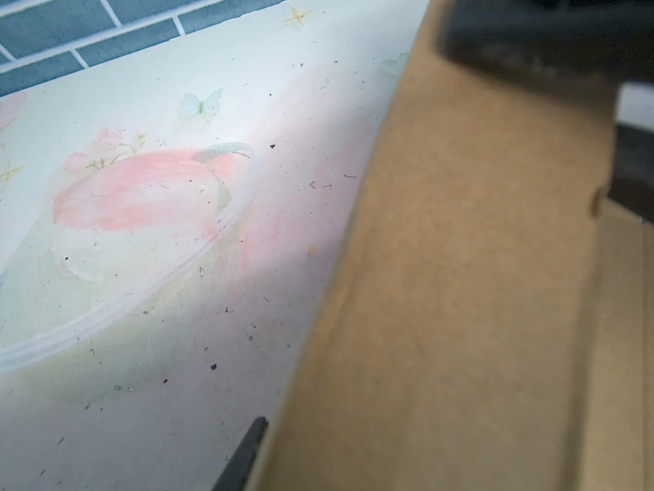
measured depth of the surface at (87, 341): 193 millimeters
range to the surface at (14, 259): 227 millimeters
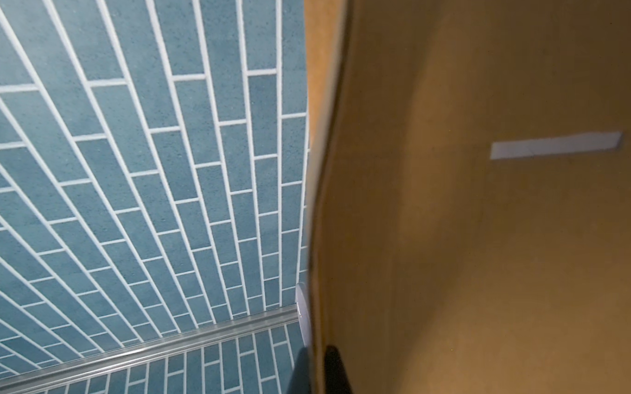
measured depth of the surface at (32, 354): 654 millimeters
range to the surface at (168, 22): 309 millimeters
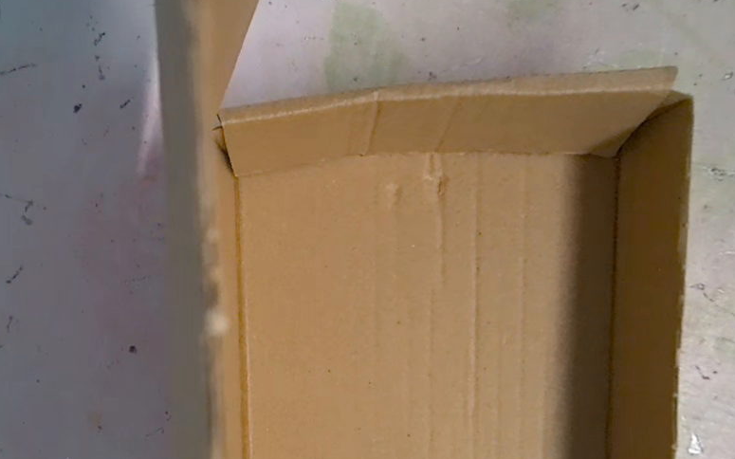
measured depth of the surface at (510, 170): 266 millimeters
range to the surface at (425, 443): 253 millimeters
